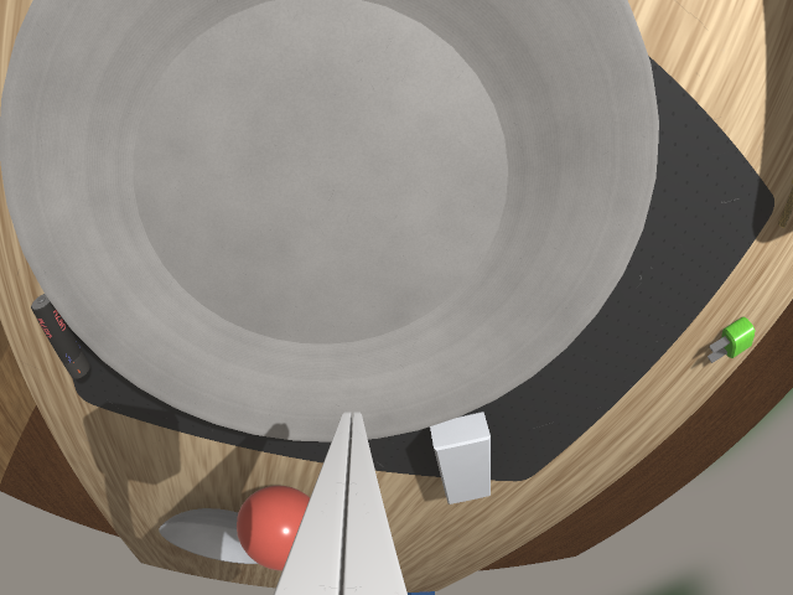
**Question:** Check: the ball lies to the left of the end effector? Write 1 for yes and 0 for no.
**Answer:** 1

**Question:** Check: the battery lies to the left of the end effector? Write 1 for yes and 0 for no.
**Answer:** 1

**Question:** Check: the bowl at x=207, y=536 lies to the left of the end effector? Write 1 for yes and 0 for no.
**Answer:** 1

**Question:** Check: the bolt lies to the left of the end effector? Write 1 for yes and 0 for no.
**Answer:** 0

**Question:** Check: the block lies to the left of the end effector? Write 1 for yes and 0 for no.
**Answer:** 0

